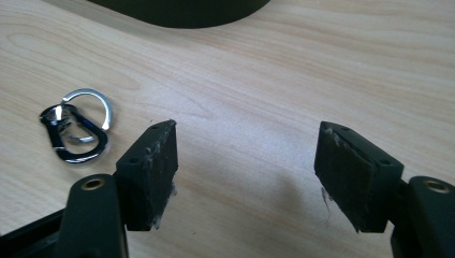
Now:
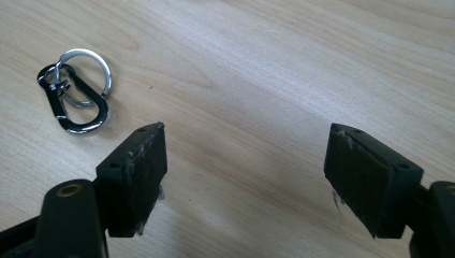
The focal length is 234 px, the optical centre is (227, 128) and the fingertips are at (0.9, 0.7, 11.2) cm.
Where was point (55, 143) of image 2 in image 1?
[47, 182]
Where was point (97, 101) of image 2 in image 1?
[97, 133]
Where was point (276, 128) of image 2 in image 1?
[273, 148]
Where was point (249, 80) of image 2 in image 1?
[244, 108]
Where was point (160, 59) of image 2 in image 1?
[160, 96]
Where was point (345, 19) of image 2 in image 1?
[323, 54]
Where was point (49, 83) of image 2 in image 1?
[51, 120]
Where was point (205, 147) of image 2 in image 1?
[207, 174]
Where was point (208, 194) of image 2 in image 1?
[214, 224]
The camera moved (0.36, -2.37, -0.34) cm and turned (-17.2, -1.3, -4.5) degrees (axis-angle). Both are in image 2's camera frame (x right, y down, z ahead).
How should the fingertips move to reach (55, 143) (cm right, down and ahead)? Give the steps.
Match in image 1: (47, 182)
Lens distortion: small
Without the rotation = (47, 182) rotated by (17.2, 1.3, 4.5) degrees = (57, 97)
Parallax in y = 97 − 143 = -46 px
Pixels from centre = 97 − 128 = -31 px
Depth = (focal length × move down − pixels from centre × move ahead) ÷ parallax = (234 × (-2.37) − (-31) × (-0.34)) ÷ (-46) = (-554.58 − 10.54) ÷ (-46) = -565.12 ÷ (-46) = 12.3 cm
Right of the camera = (x − centre x) × depth ÷ focal length = (55 − 227) × 12.3 ÷ 234 = -9.0 cm
Down from the camera = (y − centre y) × depth ÷ focal length = (143 − 128) × 12.3 ÷ 234 = 0.8 cm
From the fingertips = (right, down, depth) − fingertips = (-9.0, 0.8, 12.3) − (0.9, 0.7, 11.2) = (-9.9, 0.1, 1.1) cm
Between the fingers? no
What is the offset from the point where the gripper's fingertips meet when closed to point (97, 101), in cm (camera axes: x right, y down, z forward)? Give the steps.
Match in image 1: (97, 133)
Lens distortion: small
Without the rotation = (97, 133) rotated by (17.2, 1.3, 4.5) degrees = (101, 51)
Parallax in y = 51 − 101 = -50 px
Pixels from centre = 51 − 128 = -77 px
Depth = (focal length × move down − pixels from centre × move ahead) ÷ parallax = (234 × (-2.37) − (-77) × (-0.34)) ÷ (-50) = (-554.58 − 26.18) ÷ (-50) = -580.76 ÷ (-50) = 11.6 cm
Right of the camera = (x − centre x) × depth ÷ focal length = (97 − 227) × 11.6 ÷ 234 = -6.4 cm
Down from the camera = (y − centre y) × depth ÷ focal length = (101 − 128) × 11.6 ÷ 234 = -1.3 cm
From the fingertips = (right, down, depth) − fingertips = (-6.4, -1.3, 11.6) − (0.9, 0.7, 11.2) = (-7.3, -2.0, 0.4) cm
Between the fingers? no
